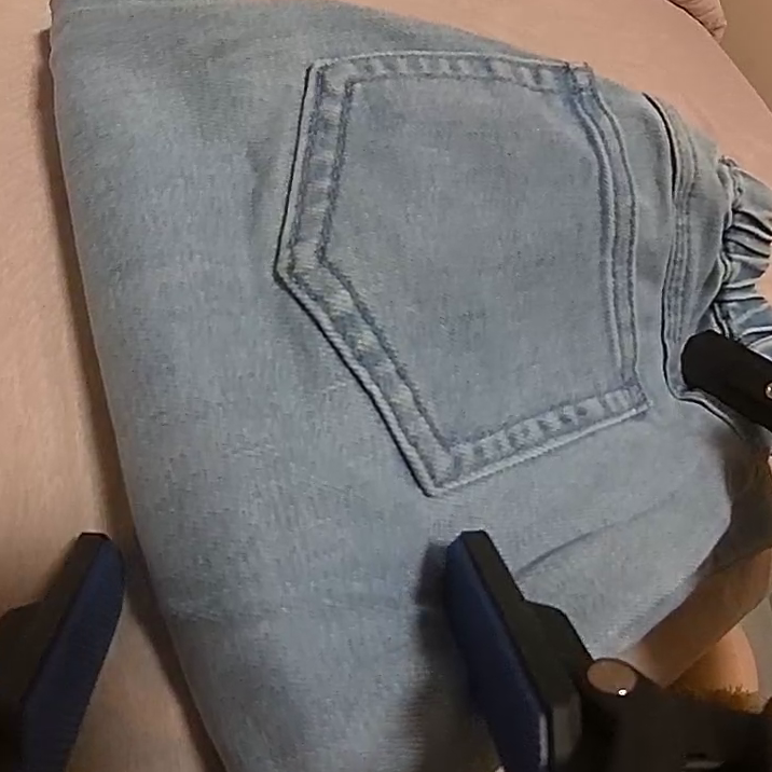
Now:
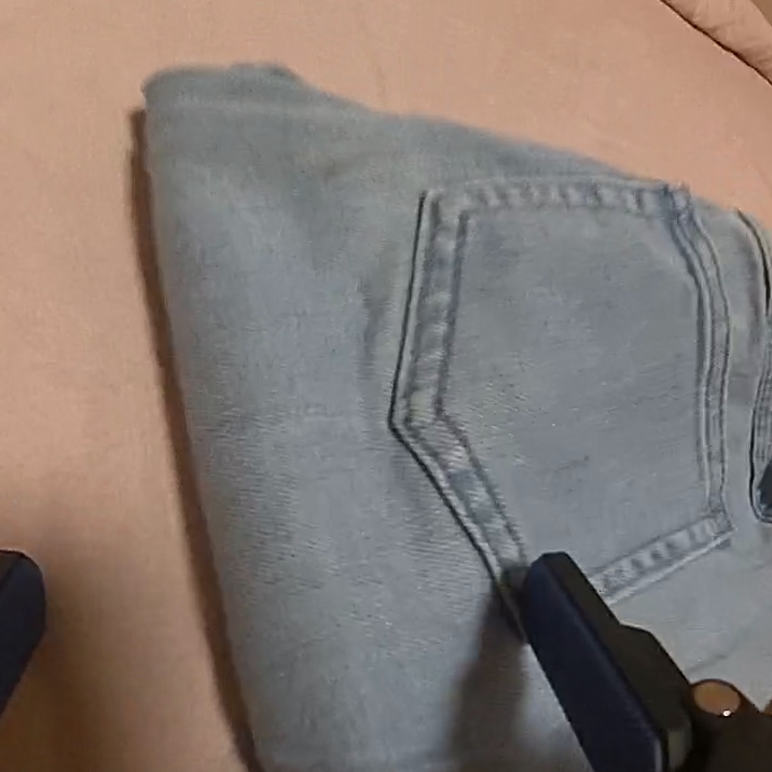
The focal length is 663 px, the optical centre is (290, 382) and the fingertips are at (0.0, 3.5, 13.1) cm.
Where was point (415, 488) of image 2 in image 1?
[300, 333]
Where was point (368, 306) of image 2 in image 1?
[255, 170]
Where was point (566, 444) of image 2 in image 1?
[461, 298]
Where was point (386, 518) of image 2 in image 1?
[272, 360]
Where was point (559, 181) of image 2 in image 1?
[449, 55]
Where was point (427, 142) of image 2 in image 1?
[312, 23]
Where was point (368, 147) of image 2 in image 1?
[254, 29]
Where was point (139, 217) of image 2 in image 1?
[43, 119]
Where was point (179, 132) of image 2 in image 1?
[77, 31]
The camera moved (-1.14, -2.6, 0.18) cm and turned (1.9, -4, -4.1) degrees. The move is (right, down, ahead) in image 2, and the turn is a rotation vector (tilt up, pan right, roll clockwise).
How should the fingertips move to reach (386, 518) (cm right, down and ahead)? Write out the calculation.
Same point in image 1: (272, 360)
Lens distortion: small
Corrected for the turn = (272, 360) rotated by (-1.9, 4, 4.1) degrees = (319, 382)
Parallax in y = 382 - 518 = -136 px
Pixels from centre = 382 - 382 = 0 px
Depth = (focal length * move down - pixels from centre * move ahead) / parallax = (663 * (-2.6) - 0 * 0.18) / (-136) = (-1723.8 - 0) / (-136) = -1723.8 / (-136) = 12.7 cm
Right of the camera = (x - centre x) * depth / focal length = (386 - 290) * 12.7 / 663 = 1.8 cm
Down from the camera = (y - centre y) * depth / focal length = (518 - 382) * 12.7 / 663 = 2.6 cm
Offset = (right, down, depth) - fingertips = (1.8, 2.6, 12.7) - (0.0, 3.5, 13.1) = (1.8, -0.9, -0.4) cm
Would the fingertips close on that exact spot? yes
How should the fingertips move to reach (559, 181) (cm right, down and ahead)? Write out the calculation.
Same point in image 1: (449, 55)
Lens distortion: too large to triangulate
Depth by eye: about 14.4 cm
Right of the camera: about 6.4 cm
Down from the camera: about -4.8 cm
Offset = (right, down, depth) - fingertips = (6.4, -4.8, 14.4) - (0.0, 3.5, 13.1) = (6.4, -8.3, 1.3) cm
Would the fingertips close on that exact spot? no
